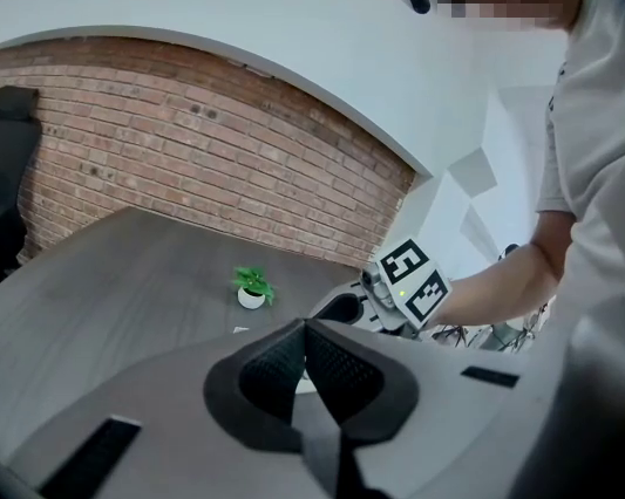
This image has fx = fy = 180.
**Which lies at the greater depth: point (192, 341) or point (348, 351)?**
Point (192, 341)

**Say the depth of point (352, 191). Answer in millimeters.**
Around 839 millimeters

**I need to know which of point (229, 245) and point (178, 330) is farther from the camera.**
Point (229, 245)

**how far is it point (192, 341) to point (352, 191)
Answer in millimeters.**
Around 840 millimeters

